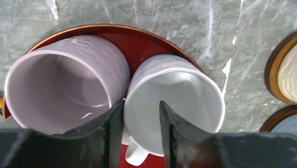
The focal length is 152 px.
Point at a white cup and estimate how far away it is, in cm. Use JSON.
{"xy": [182, 91], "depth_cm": 20.2}
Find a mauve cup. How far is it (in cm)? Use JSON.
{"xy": [63, 77], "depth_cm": 19.6}
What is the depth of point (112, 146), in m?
0.09
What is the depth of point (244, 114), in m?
0.24
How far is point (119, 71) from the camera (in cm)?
15.5
